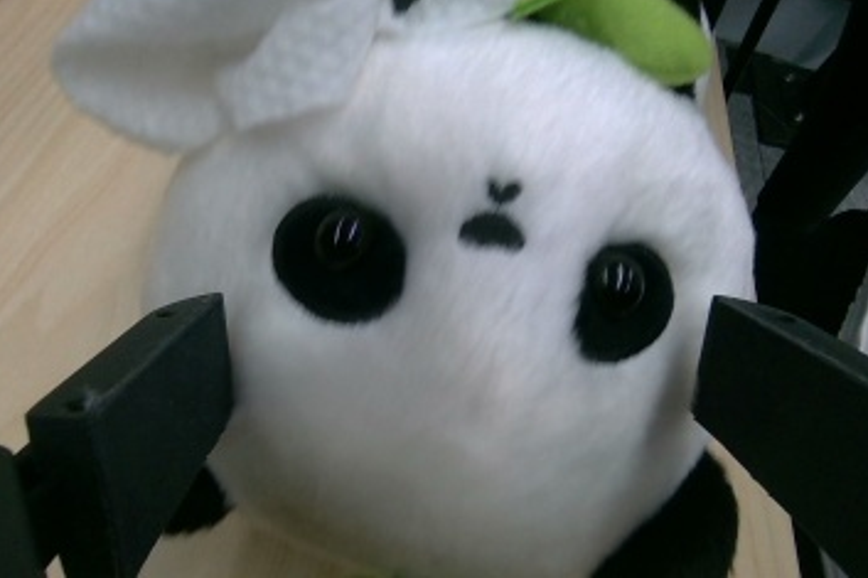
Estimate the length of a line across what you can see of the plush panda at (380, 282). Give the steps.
Actual size: about 10.6 cm
Edges: (151, 282), (748, 282)
Size in the image = 748 - 151 = 597 px
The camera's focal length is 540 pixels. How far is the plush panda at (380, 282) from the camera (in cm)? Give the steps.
Depth = focal length * actual size / size in the image = 540 * 10.6 / 597 = 9.6 cm
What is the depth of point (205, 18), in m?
0.10
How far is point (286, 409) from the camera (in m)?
0.08
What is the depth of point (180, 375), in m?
0.07
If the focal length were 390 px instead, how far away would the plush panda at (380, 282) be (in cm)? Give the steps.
Depth = focal length * actual size / size in the image = 390 * 10.6 / 597 = 6.9 cm
